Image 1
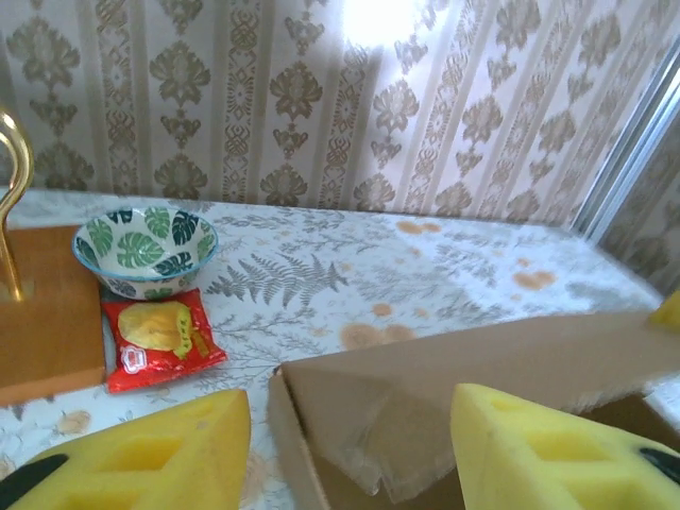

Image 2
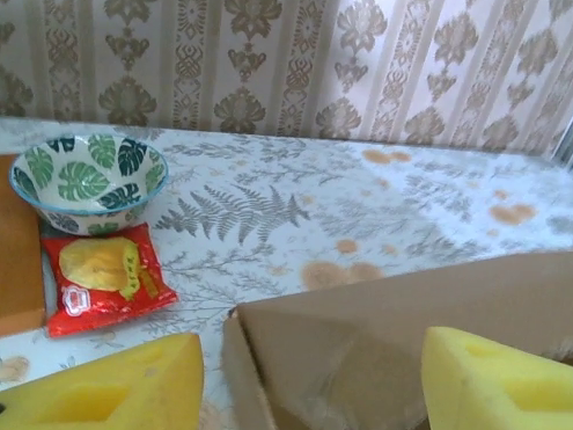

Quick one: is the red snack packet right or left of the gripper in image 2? Left.
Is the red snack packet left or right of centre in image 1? Left.
